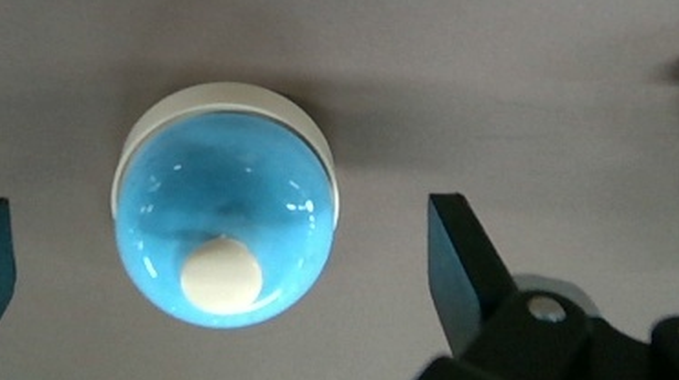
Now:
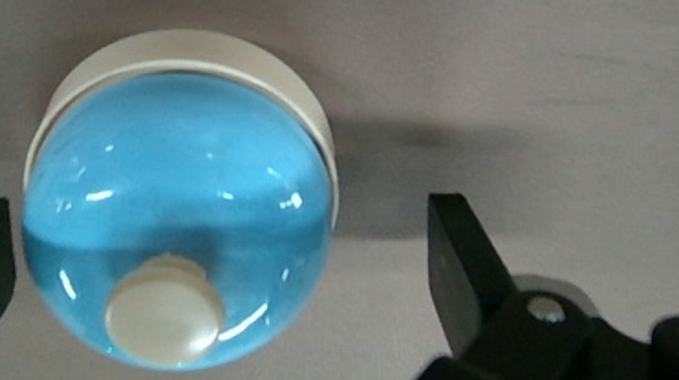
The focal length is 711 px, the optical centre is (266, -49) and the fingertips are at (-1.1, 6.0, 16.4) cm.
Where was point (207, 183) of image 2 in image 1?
[247, 189]
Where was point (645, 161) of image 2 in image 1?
[561, 182]
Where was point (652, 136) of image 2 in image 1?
[565, 163]
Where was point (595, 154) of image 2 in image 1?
[525, 176]
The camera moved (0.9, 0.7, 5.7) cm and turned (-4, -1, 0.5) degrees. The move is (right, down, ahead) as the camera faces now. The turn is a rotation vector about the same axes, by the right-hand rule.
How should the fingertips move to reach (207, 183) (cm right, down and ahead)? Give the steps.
In image 1: (247, 189)
Lens distortion: small
Corrected for the turn = (247, 189) rotated by (4, 1, -0.5) degrees = (262, 135)
Shift in x = 262 - 207 = 55 px
Pixels from centre = 262 - 266 = -4 px
Depth = (focal length × move right - pixels from centre × move ahead) / shift = (711 × 0.9 - (-4) × 5.7) / 55 = (639.9 - (-22.8)) / 55 = 662.7 / 55 = 12.0 cm
Right of the camera = (x - centre x) × depth / focal length = (207 - 266) × 12.0 / 711 = -1.0 cm
Down from the camera = (y - centre y) × depth / focal length = (183 - (-49)) × 12.0 / 711 = 3.9 cm
From the fingertips = (right, down, depth) - fingertips = (-1.0, 3.9, 12.0) - (-1.1, 6.0, 16.4) = (0.1, -2.1, -4.4) cm
Between the fingers? no
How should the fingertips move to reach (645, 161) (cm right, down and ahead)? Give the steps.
In image 1: (561, 182)
Lens distortion: small
Corrected for the turn = (561, 182) rotated by (4, 1, -0.5) degrees = (571, 127)
Shift in x = 571 - 645 = -74 px
Pixels from centre = 571 - 266 = 305 px
Depth = (focal length × move right - pixels from centre × move ahead) / shift = (711 × 0.9 - 305 × 5.7) / (-74) = (639.9 - 1738.5) / (-74) = -1098.6 / (-74) = 14.8 cm
Right of the camera = (x - centre x) × depth / focal length = (645 - 266) × 14.8 / 711 = 7.9 cm
Down from the camera = (y - centre y) × depth / focal length = (161 - (-49)) × 14.8 / 711 = 4.4 cm
From the fingertips = (right, down, depth) - fingertips = (7.9, 4.4, 14.8) - (-1.1, 6.0, 16.4) = (9.0, -1.6, -1.6) cm
Between the fingers? no
